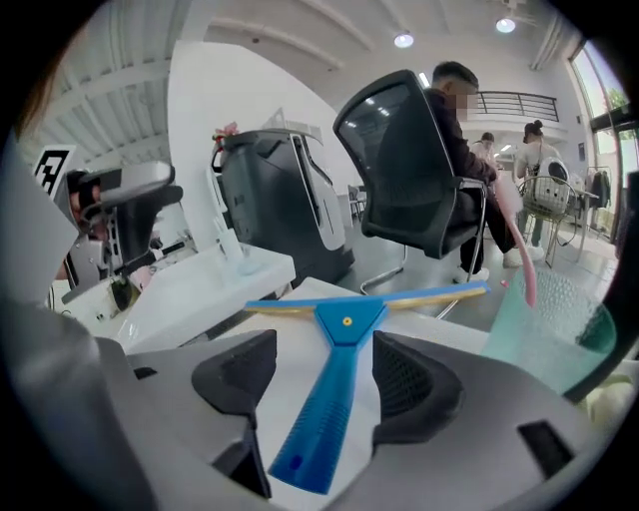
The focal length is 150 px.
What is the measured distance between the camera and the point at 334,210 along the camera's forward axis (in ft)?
3.432

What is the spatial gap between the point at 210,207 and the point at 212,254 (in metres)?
0.401

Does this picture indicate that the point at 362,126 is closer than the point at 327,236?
Yes

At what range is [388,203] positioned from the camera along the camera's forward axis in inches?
25.12

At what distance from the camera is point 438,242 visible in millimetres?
433

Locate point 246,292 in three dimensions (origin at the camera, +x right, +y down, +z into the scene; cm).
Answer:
(-15.0, 7.2, 27.7)

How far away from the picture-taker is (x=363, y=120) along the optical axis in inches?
17.06

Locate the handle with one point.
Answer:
(333, 399)

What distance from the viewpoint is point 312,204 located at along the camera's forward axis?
0.884 m

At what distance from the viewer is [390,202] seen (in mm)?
624

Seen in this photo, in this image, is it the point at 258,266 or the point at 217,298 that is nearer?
the point at 217,298

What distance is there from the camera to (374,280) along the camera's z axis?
1.055 meters

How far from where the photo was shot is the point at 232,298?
0.848 feet

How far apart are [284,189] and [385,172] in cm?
51.0

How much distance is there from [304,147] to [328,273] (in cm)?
83.8

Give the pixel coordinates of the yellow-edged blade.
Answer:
[418,301]

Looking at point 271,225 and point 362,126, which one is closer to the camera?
point 362,126

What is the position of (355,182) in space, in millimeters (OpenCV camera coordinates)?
(834, -1840, 3453)

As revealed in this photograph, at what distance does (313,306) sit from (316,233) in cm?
78.8
